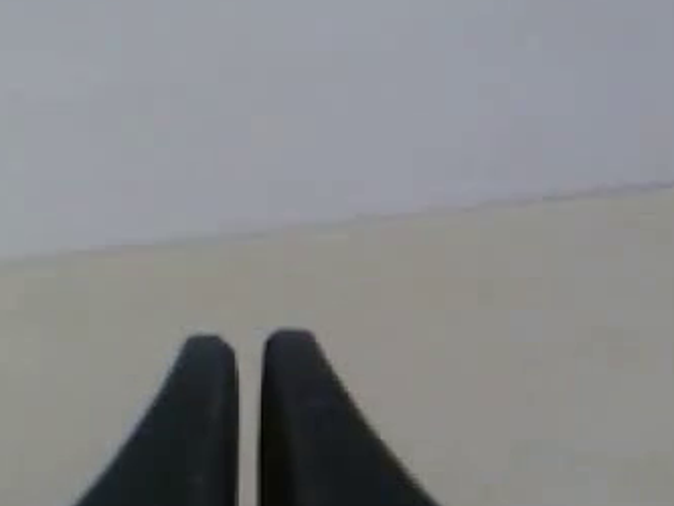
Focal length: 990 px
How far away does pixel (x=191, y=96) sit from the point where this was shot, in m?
0.736
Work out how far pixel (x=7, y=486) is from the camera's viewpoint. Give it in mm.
717
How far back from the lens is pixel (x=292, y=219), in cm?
80.6
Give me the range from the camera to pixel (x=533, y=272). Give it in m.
0.678
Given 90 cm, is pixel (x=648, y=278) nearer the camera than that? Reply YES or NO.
YES
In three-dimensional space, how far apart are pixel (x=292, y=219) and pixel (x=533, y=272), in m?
0.212
